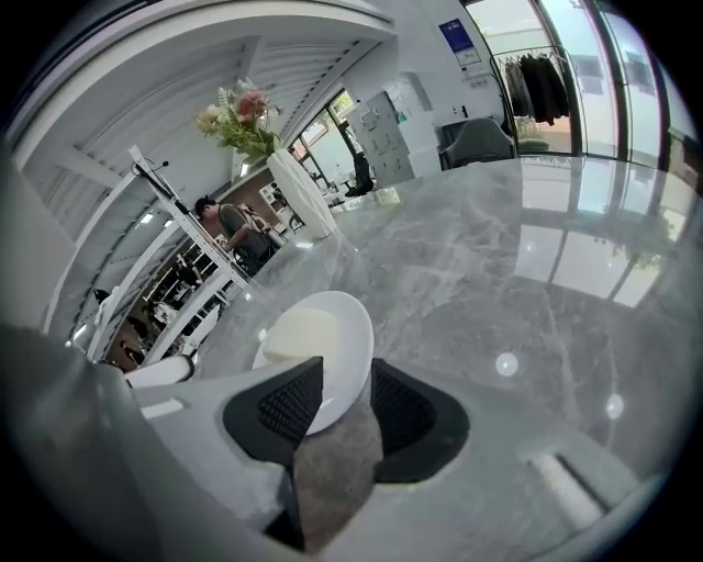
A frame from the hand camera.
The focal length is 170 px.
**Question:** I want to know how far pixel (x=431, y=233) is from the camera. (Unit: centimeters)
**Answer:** 20.5 centimetres

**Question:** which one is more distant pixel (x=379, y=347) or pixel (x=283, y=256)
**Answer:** pixel (x=283, y=256)

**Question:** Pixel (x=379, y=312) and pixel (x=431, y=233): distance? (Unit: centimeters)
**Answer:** 13.1 centimetres

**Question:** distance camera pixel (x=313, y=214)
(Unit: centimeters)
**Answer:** 34.1 centimetres

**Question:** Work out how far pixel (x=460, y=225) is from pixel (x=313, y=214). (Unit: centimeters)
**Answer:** 28.0 centimetres

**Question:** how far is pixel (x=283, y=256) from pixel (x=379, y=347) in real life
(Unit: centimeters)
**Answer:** 40.9 centimetres

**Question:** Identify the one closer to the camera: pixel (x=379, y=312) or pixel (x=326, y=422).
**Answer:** pixel (x=326, y=422)

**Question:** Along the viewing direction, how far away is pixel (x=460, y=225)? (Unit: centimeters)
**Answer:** 18.5 centimetres

